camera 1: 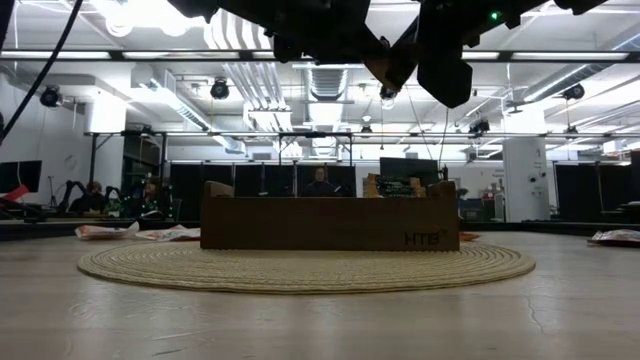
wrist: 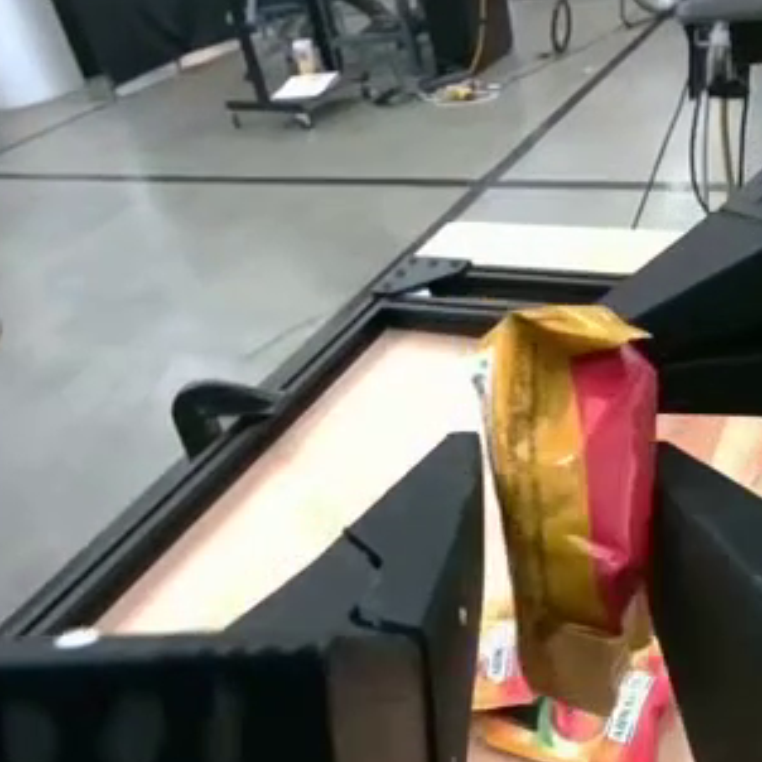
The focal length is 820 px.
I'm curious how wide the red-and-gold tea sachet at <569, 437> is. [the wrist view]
~16 mm
